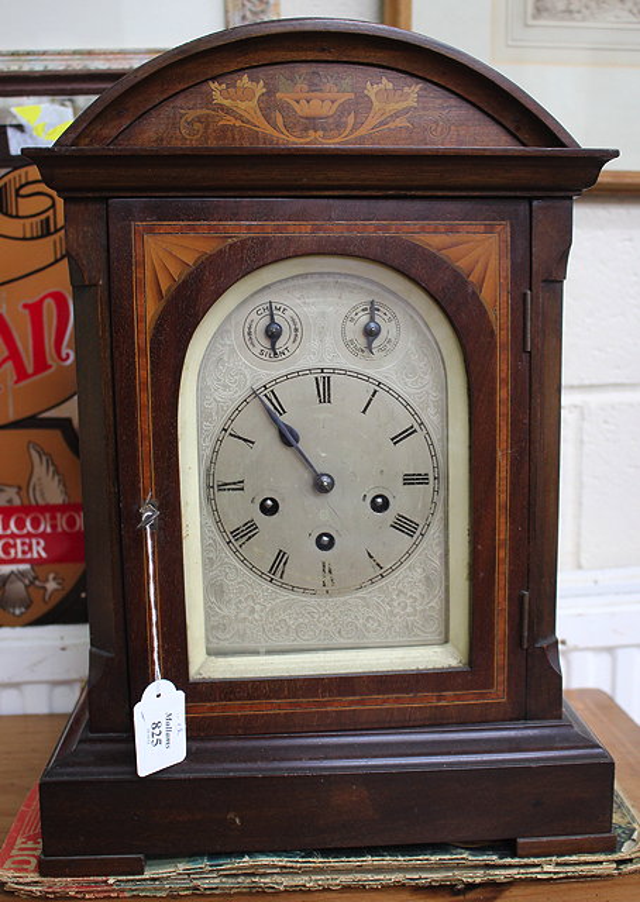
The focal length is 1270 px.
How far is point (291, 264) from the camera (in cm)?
63.4
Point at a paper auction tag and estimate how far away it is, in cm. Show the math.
Location: (160, 727)
Edge pixels: (154, 773), (164, 680)
Apparent size = √((164 - 154)² + (773 - 680)²) = 94 px
Physical size ≈ 4.7 cm
Depth = focal length × physical size / apparent size = 1270 × 4.7 / 94 = 63.5 cm
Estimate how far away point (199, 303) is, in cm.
62.8
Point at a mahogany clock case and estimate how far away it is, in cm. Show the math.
Location: (144, 302)
Edge pixels: (313, 27), (327, 844)
Apparent size = √((327 - 313)² + (844 - 27)²) = 817 px
Physical size ≈ 41.0 cm
Depth = focal length × physical size / apparent size = 1270 × 41.0 / 817 = 63.7 cm
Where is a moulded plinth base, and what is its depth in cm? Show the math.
Location: (327, 792)
Edge pixels: (44, 805), (611, 780)
Apparent size = √((611 - 44)² + (805 - 780)²) = 568 px
Physical size ≈ 28.9 cm
Depth = focal length × physical size / apparent size = 1270 × 28.9 / 568 = 64.6 cm
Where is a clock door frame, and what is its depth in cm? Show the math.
Location: (488, 467)
Edge pixels: (285, 205), (374, 725)
Apparent size = √((374 - 285)² + (725 - 205)²) = 528 px
Physical size ≈ 26.8 cm
Depth = focal length × physical size / apparent size = 1270 × 26.8 / 528 = 64.5 cm
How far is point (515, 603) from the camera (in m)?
0.655
